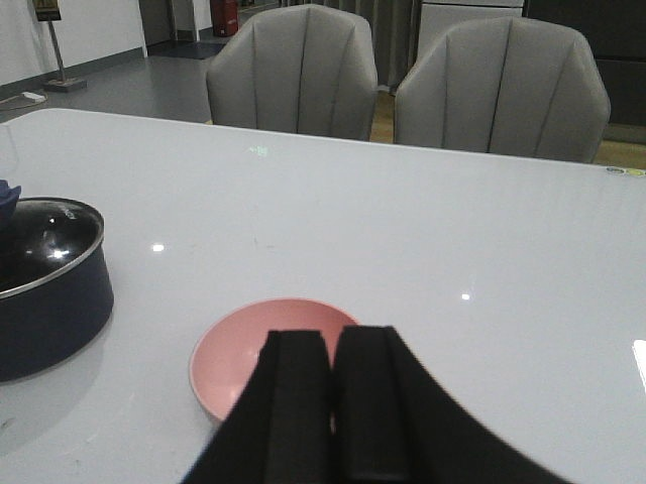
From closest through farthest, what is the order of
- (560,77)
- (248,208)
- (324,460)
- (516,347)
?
(324,460) < (516,347) < (248,208) < (560,77)

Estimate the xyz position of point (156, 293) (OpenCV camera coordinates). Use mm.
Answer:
(-170, 66, 519)

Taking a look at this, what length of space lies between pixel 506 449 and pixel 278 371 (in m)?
0.04

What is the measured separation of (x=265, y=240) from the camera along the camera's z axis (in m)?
0.62

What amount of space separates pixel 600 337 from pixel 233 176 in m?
0.54

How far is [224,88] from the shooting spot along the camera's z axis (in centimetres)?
136.1

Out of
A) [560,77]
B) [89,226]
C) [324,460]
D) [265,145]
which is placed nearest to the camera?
[324,460]

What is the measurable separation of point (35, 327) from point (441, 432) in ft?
1.34

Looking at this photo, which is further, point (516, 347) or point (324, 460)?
point (516, 347)

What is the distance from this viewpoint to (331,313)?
412 mm

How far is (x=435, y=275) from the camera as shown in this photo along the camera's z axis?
553mm

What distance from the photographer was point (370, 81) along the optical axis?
1.25 metres

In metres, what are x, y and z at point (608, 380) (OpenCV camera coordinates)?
(0.242, 0.127, 0.423)

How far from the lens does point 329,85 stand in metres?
1.35

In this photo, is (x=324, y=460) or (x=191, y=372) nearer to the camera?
(x=324, y=460)

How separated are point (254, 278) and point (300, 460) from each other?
47.6cm

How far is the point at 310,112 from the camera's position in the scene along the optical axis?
141.1cm

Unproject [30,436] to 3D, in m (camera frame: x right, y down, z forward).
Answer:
(-0.215, 0.153, 0.372)

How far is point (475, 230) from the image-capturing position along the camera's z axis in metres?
0.64

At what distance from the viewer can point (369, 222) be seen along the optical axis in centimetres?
65.6

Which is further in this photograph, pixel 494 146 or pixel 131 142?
pixel 494 146

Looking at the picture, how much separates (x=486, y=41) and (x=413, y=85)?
0.21 metres

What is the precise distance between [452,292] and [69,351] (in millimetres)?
370
